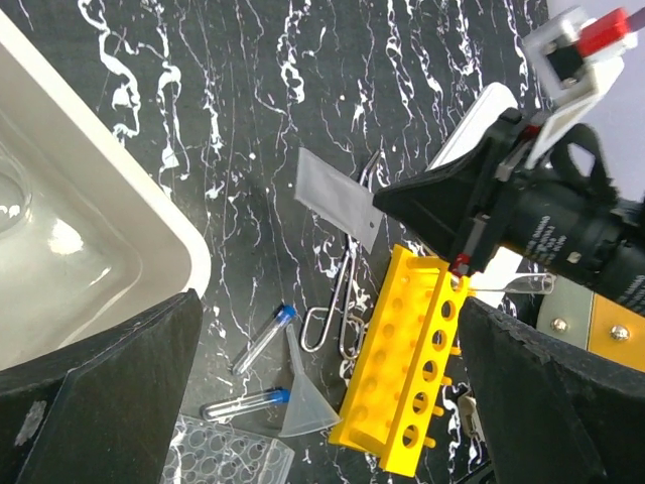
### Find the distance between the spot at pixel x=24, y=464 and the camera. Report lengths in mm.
I'd say 66mm.

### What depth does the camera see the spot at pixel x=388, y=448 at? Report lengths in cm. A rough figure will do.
Its depth is about 40cm.

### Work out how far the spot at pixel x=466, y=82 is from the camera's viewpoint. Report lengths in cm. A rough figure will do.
I'd say 61cm.

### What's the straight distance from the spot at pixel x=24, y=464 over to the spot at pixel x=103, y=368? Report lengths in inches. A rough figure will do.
About 1in.

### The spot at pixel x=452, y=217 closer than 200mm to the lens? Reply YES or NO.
NO

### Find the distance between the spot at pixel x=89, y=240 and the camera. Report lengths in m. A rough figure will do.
About 0.35m.

